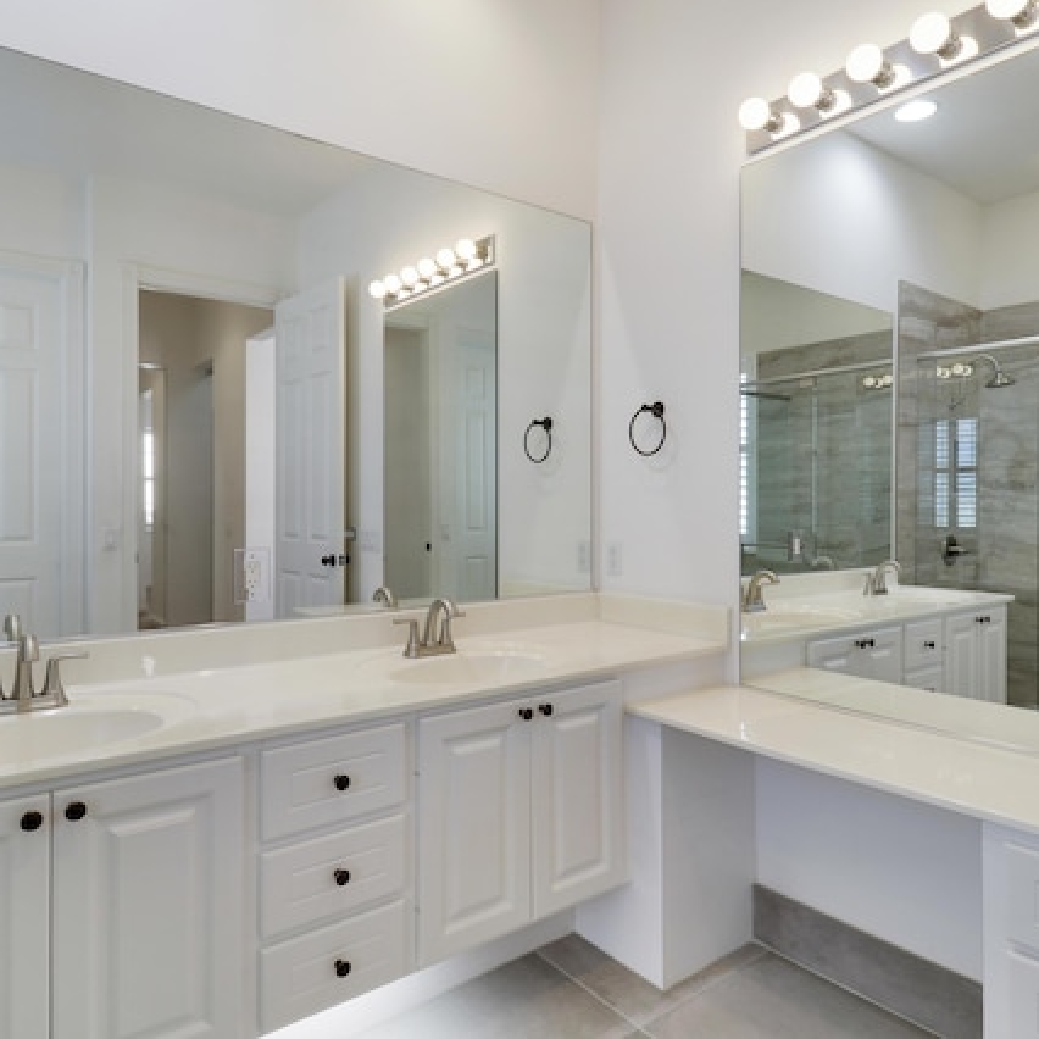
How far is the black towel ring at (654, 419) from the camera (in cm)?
240.8
